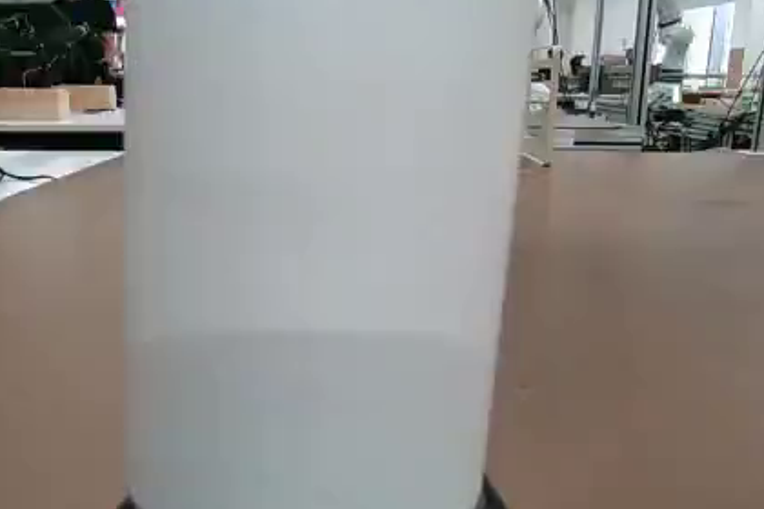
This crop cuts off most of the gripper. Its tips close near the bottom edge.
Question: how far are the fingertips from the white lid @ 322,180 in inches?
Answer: 3.7

